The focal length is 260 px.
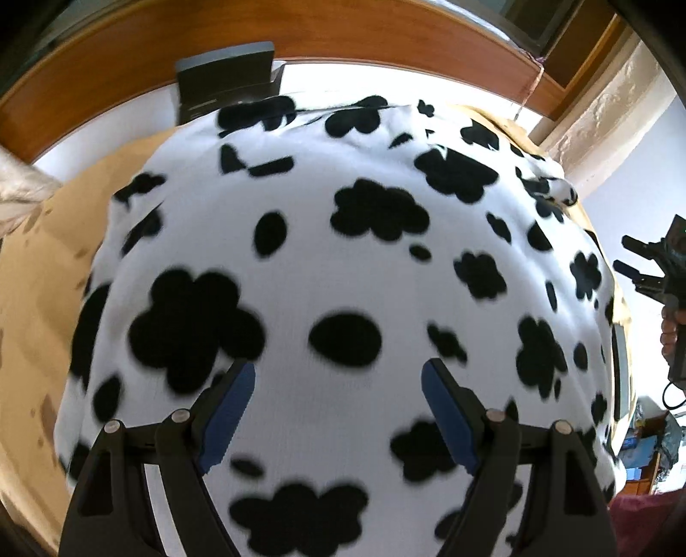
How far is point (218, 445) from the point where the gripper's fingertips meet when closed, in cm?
7.5

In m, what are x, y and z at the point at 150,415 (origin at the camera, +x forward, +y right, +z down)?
(0.115, -0.113, 0.075)

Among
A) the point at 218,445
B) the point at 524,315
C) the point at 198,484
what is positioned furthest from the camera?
the point at 524,315

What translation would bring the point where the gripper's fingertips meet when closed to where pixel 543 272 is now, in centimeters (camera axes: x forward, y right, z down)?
(8.9, 21.9, -5.4)

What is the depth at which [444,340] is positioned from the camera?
176mm

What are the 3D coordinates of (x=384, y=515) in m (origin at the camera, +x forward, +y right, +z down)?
(0.119, 0.028, 0.141)

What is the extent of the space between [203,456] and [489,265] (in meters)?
0.242

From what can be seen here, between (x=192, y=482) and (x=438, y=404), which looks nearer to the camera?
(x=192, y=482)

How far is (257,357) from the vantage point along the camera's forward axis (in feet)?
0.490

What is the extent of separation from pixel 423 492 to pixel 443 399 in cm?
10.4

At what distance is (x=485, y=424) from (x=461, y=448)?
0.036 ft

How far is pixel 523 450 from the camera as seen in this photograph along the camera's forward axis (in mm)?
57

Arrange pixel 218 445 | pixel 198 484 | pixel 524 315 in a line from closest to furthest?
pixel 198 484, pixel 218 445, pixel 524 315

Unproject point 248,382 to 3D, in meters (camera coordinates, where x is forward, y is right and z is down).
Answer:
(0.100, -0.038, 0.038)

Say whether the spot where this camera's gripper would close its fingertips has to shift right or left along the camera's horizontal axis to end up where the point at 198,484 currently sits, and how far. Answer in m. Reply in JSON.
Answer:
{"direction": "left", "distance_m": 0.034}

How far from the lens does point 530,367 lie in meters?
0.180

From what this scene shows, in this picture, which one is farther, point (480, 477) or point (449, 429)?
point (449, 429)

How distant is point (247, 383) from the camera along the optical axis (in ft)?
0.325

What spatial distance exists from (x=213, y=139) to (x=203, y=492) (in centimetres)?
24.1

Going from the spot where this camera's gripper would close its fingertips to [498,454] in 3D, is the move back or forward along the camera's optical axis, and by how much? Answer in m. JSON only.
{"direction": "back", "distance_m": 0.079}

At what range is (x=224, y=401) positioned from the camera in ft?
0.262

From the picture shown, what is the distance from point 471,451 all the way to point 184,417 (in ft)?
0.294

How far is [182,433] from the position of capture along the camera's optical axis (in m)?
0.061

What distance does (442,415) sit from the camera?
83 mm

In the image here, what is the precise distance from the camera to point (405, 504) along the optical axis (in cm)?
12.3

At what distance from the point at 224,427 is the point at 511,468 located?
8.9cm
